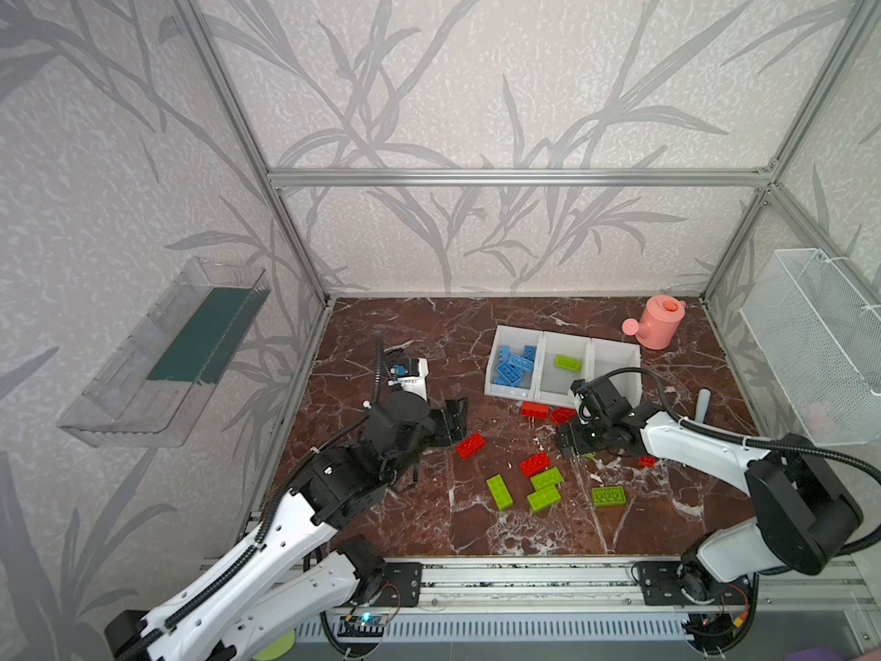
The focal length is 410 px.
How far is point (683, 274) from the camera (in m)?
1.224
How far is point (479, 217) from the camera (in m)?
1.074
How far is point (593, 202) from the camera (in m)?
1.042
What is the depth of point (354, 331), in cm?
114.9
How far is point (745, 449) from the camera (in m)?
0.498
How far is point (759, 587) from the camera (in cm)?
73.4
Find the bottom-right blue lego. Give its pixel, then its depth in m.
(510, 373), 0.995 m
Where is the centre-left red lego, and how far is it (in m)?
(468, 448), 0.905 m
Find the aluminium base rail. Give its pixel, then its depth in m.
(450, 588), 0.762 m
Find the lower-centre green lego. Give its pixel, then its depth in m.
(545, 496), 0.839 m
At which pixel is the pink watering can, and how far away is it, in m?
(657, 328), 1.046 m
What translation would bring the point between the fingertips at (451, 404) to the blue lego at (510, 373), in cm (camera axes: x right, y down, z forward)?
11.2, -2.6, 27.8
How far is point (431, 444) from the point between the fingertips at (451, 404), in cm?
11.6
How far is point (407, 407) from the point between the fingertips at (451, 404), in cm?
20.6
